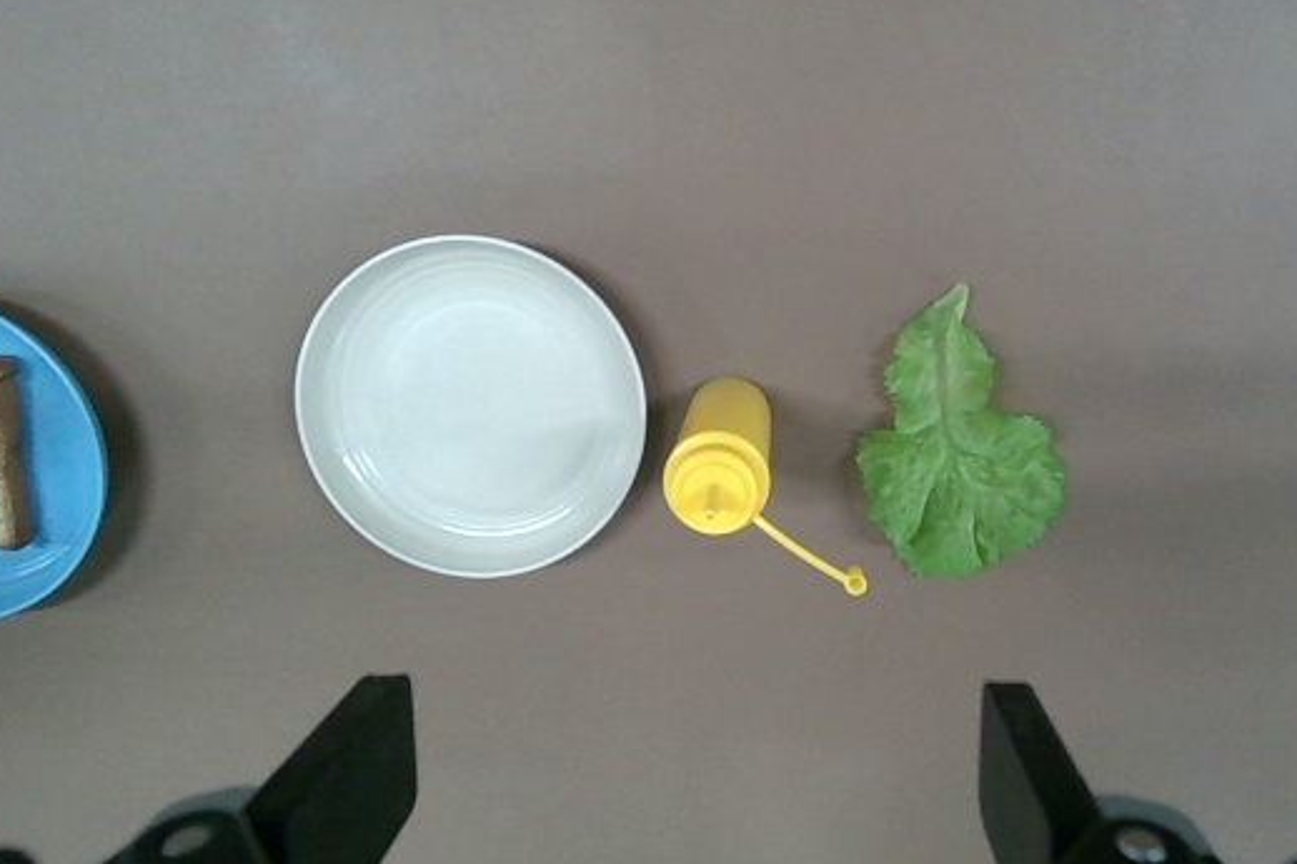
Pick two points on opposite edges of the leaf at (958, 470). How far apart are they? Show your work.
True size ≈ 13.7 cm
Edge pixels: (894, 359), (1007, 554)
Apparent size = √((1007 − 894)² + (554 − 359)²) = 225 px
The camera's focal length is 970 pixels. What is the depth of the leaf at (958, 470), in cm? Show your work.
Distance from the camera = focal length × true size ÷ apparent size = 970 × 13.7 ÷ 225 = 59.1 cm
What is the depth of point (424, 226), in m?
0.55
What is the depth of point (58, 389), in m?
0.55
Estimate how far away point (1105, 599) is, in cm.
58.9
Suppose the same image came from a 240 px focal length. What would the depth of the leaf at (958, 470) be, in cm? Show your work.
Distance from the camera = focal length × true size ÷ apparent size = 240 × 13.7 ÷ 225 = 14.6 cm
